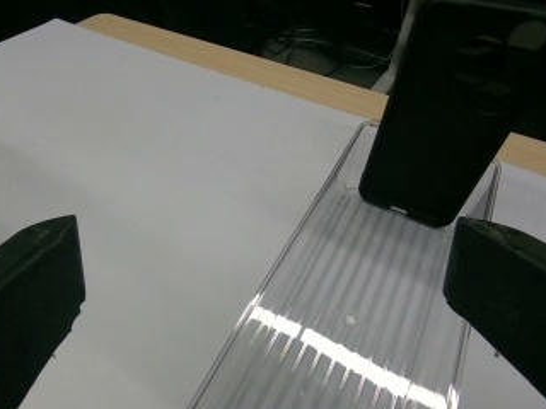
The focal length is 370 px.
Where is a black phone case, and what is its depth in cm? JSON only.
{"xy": [485, 46], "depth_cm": 21.9}
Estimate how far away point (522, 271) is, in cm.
7.1
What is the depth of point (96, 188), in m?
0.35
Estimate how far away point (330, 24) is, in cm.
194.4
